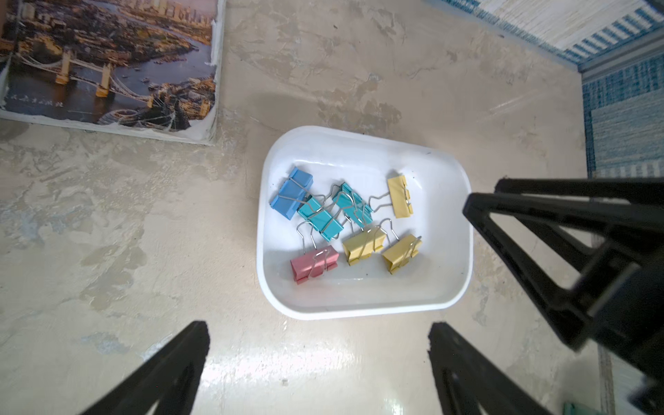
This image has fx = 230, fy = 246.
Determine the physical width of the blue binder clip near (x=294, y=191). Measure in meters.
0.028 meters
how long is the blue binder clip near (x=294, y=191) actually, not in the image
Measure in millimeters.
51 millimeters
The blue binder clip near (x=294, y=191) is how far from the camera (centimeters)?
25.2 centimeters
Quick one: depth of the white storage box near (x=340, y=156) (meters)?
0.270 meters
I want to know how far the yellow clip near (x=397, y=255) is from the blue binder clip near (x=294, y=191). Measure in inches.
5.9 inches
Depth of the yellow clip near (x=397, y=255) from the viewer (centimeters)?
28.9 centimeters
